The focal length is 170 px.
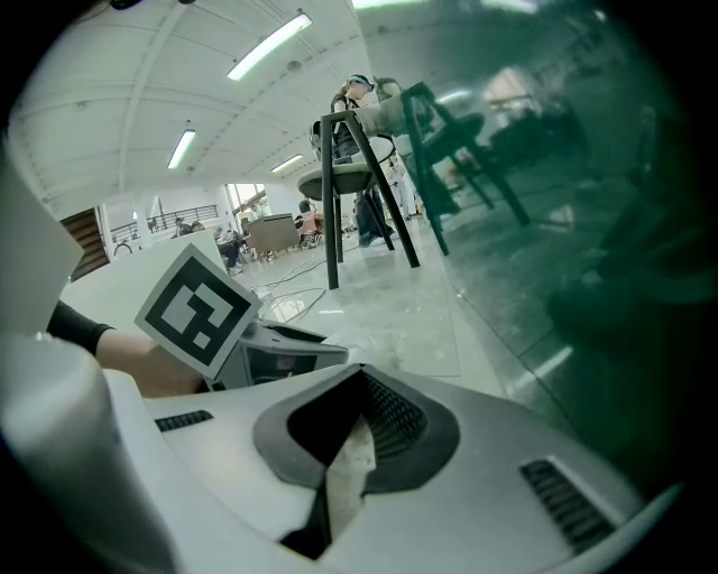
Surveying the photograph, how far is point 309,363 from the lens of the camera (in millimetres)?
148

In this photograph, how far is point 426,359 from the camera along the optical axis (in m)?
0.246

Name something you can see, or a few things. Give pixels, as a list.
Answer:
- small pale scrap (348, 477)

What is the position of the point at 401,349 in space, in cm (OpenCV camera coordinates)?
(7.3, 11.4, 28.2)

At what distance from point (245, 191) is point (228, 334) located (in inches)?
261.44

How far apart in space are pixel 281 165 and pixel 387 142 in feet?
16.590

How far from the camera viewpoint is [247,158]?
11.214 ft

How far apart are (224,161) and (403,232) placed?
531.5 centimetres

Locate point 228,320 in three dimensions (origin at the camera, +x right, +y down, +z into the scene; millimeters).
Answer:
(-85, 23, 92)

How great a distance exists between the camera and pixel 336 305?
0.509 m

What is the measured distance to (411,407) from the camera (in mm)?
62

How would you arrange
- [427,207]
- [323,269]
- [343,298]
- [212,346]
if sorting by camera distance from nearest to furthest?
[212,346], [427,207], [343,298], [323,269]

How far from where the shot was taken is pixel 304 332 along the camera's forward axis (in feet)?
0.687

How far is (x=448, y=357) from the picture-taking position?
0.236 metres

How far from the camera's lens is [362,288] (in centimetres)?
58.2

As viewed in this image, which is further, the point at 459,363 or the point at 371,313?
the point at 371,313

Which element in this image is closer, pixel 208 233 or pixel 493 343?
pixel 493 343

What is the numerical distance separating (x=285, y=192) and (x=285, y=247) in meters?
3.158
